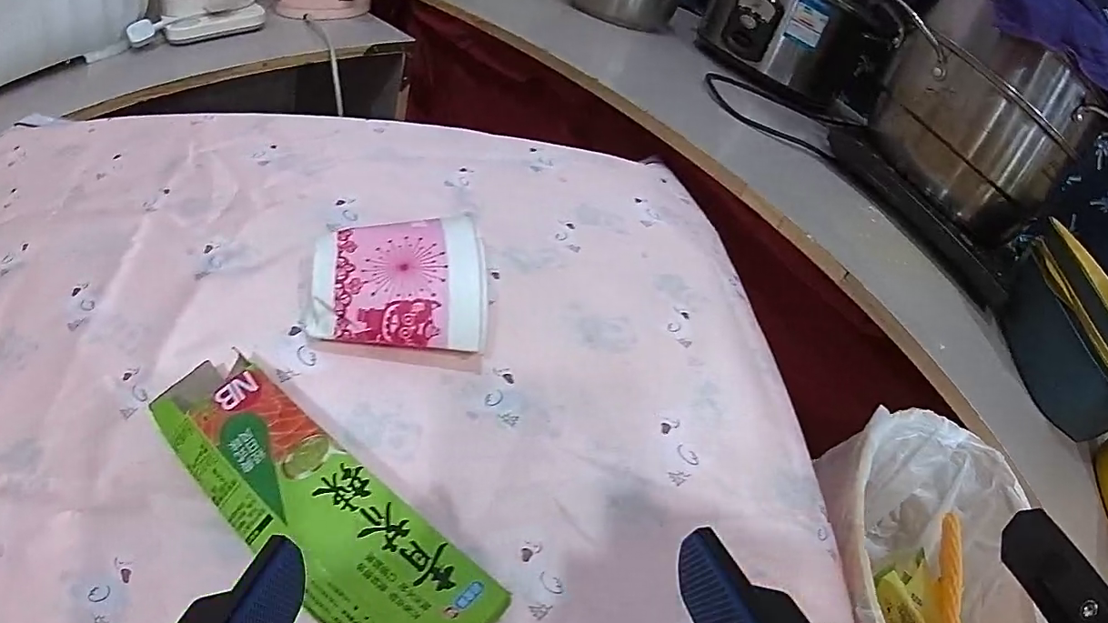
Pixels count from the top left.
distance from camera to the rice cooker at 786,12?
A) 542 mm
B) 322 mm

A)

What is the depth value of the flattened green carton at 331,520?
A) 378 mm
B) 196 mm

B)

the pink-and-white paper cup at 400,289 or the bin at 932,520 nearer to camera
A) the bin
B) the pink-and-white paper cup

B)

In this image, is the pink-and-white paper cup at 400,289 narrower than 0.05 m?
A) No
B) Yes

A)

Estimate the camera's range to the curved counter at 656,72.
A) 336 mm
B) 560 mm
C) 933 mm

B)

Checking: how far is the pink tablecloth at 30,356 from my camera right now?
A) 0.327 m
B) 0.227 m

B)

